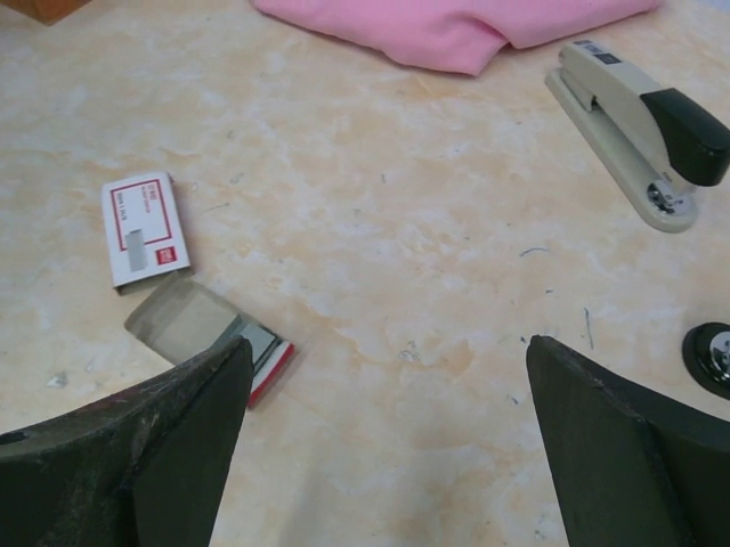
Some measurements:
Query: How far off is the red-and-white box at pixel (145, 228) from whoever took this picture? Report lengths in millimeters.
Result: 280 millimeters.
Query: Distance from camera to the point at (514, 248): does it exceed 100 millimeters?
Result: yes
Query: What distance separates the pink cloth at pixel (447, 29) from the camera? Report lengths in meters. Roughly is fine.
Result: Estimated at 0.34 meters.
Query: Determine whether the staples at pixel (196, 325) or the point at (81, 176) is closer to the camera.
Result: The staples at pixel (196, 325) is closer to the camera.
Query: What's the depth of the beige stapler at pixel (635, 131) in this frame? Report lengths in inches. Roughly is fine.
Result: Its depth is about 12 inches.
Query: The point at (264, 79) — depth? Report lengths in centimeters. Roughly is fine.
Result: About 36 centimeters.
